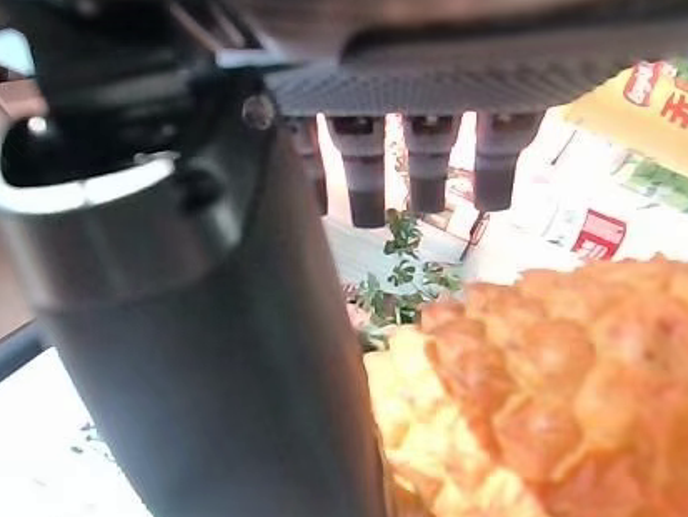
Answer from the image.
1. What is the direct line distance between the surface at (215, 516) and the surface at (299, 122) in inches? Answer in a sentence.
My estimate is 2.9 inches.
2. What's the depth of the surface at (215, 516) in this frame in inches? Answer in a sentence.
I'd say 3.0 inches.
3. For this image, determine the depth of the surface at (527, 486). Use inches. Tell me briefly.
Approximately 3.5 inches.
4. How far is the surface at (468, 516) from me, looking through this camera in inches? Tell me briefly.
3.6 inches from the camera.
